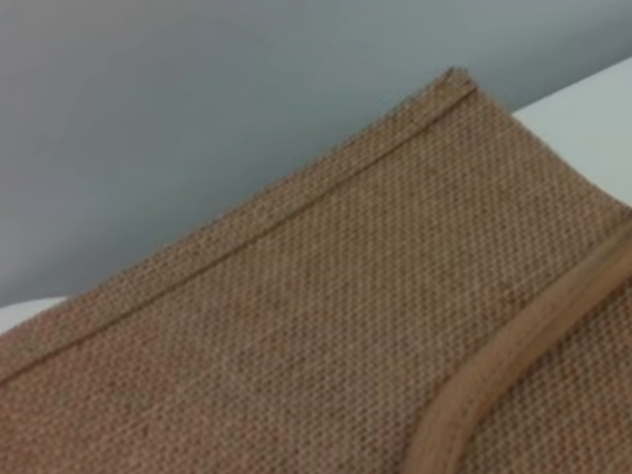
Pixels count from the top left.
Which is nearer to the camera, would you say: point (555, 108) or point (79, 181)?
point (79, 181)
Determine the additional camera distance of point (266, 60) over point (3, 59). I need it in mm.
61
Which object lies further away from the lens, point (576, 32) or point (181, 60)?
point (576, 32)
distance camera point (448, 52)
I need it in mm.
417
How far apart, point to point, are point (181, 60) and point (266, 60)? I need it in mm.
40
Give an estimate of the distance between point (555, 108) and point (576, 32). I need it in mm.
72
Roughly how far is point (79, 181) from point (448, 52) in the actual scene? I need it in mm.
188
